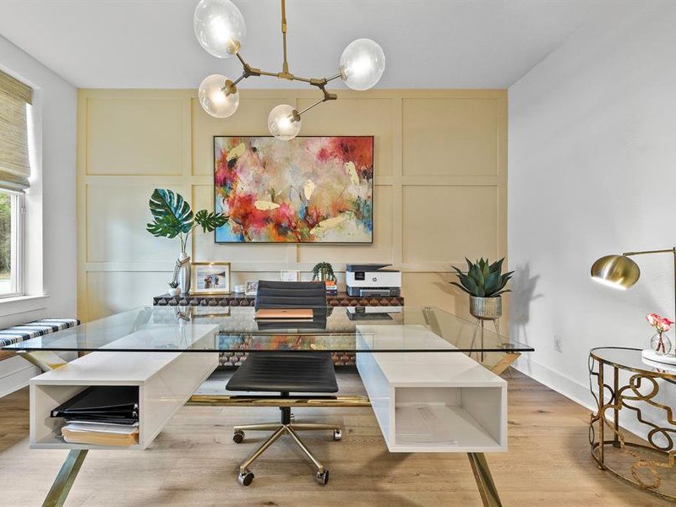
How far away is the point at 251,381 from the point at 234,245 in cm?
199

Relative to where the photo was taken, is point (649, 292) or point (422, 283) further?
point (422, 283)

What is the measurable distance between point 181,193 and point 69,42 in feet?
4.68

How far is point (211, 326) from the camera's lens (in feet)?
5.27

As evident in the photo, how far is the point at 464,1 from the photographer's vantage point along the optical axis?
2.22 m

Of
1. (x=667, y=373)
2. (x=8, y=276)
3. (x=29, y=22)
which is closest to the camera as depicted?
(x=667, y=373)

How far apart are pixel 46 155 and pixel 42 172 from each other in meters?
0.18

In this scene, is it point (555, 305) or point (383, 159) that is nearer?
point (555, 305)

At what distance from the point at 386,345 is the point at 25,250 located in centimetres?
345

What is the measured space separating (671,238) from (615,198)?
1.49 ft

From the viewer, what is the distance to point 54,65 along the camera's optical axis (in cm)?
297

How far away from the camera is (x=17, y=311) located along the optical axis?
273cm

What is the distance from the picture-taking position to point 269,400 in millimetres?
1660

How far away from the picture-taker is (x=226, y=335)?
1442 millimetres

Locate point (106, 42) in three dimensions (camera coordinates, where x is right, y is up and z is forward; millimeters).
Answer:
(-1853, 1691, 2642)

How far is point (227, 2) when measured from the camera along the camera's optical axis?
128 centimetres

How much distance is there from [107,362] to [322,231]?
7.57 feet

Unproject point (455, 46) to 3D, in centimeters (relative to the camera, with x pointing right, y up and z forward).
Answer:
(96, 170, 270)

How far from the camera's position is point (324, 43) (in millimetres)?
2646

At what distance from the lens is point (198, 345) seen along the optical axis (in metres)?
1.32

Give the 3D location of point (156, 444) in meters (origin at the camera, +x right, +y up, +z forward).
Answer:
(-1.06, -1.12, 1.93)

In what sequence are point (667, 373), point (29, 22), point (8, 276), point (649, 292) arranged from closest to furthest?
point (667, 373) < point (649, 292) < point (29, 22) < point (8, 276)

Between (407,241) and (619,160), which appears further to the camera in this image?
(407,241)
